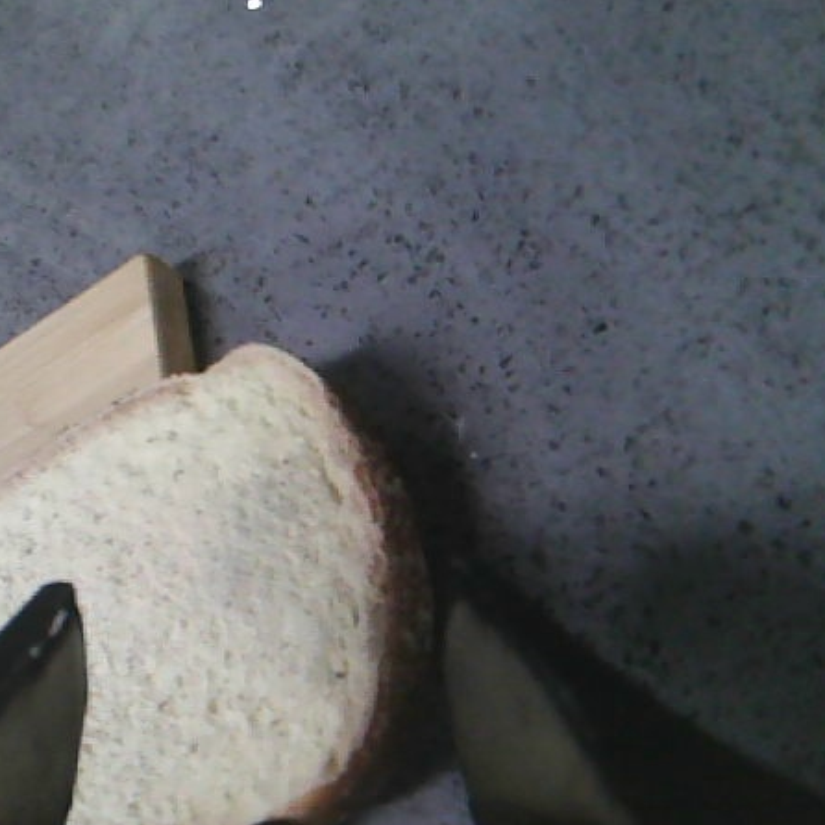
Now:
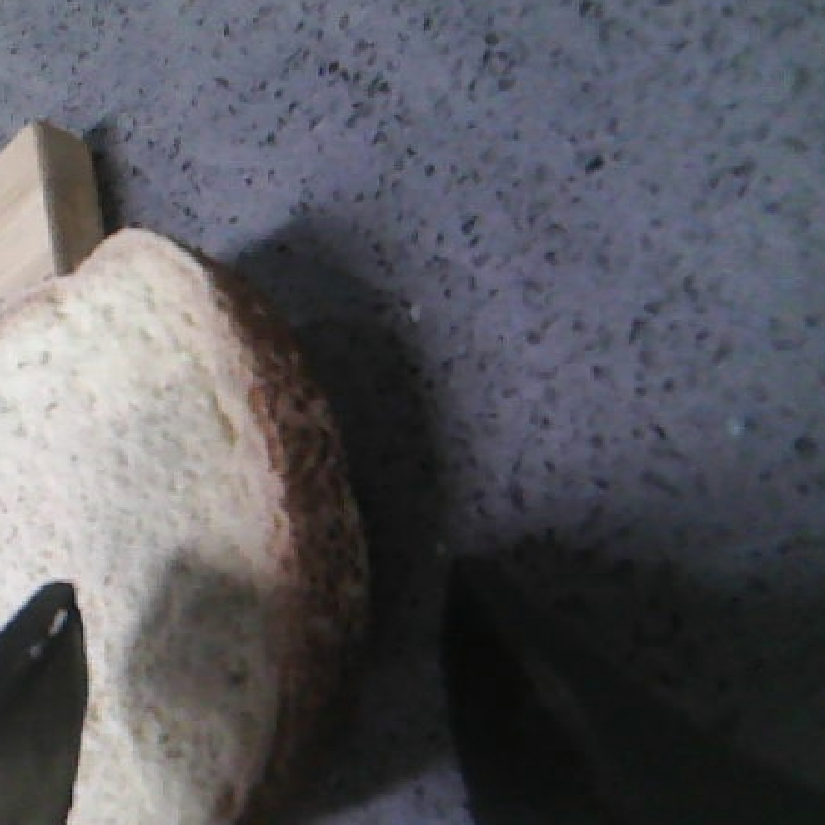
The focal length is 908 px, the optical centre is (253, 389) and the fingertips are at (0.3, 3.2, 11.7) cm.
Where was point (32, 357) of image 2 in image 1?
[160, 435]
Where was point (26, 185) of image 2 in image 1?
[135, 302]
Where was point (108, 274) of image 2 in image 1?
[234, 375]
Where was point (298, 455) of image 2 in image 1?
[390, 514]
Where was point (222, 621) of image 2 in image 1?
[327, 632]
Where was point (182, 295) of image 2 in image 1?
[298, 394]
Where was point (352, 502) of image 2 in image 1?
[421, 553]
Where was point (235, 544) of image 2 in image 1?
[341, 576]
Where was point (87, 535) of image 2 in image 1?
[210, 571]
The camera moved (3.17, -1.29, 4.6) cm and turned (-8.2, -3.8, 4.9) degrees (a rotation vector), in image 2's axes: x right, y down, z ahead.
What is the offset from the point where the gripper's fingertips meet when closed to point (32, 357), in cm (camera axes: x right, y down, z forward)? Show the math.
Match in image 1: (160, 435)
Lens distortion: small
With the camera's turn undone = (160, 435) rotated by (8.2, 3.8, -4.9) degrees = (219, 310)
Shift in x = 219 − 32 = 187 px
Pixels from centre = 219 − 253 = -34 px
Depth = (focal length × move right − pixels from centre × move ahead) ÷ shift = (908 × 3.17 − (-34) × 4.6) ÷ 187 = (2878.36 − (-156.4)) ÷ 187 = 3034.76 ÷ 187 = 16.2 cm
Right of the camera = (x − centre x) × depth ÷ focal length = (32 − 253) × 16.2 ÷ 908 = -3.9 cm
Down from the camera = (y − centre y) × depth ÷ focal length = (357 − 389) × 16.2 ÷ 908 = -0.6 cm
Offset = (right, down, depth) − fingertips = (-3.9, -0.6, 16.2) − (0.3, 3.2, 11.7) = (-4.2, -3.8, 4.5) cm
Between the fingers? no
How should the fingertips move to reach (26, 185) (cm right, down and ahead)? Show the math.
Match in image 1: (135, 302)
Lens distortion: small
With the camera's turn undone = (135, 302) rotated by (8.2, 3.8, -4.9) degrees = (181, 177)
Shift in x = 181 − 26 = 155 px
Pixels from centre = 181 − 253 = -72 px
Depth = (focal length × move right − pixels from centre × move ahead) ÷ shift = (908 × 3.17 − (-72) × 4.6) ÷ 155 = (2878.36 − (-331.2)) ÷ 155 = 3209.56 ÷ 155 = 20.7 cm
Right of the camera = (x − centre x) × depth ÷ focal length = (26 − 253) × 20.7 ÷ 908 = -5.2 cm
Down from the camera = (y − centre y) × depth ÷ focal length = (185 − 389) × 20.7 ÷ 908 = -4.7 cm
Offset = (right, down, depth) − fingertips = (-5.2, -4.7, 20.7) − (0.3, 3.2, 11.7) = (-5.5, -7.9, 9.0) cm
Between the fingers? no
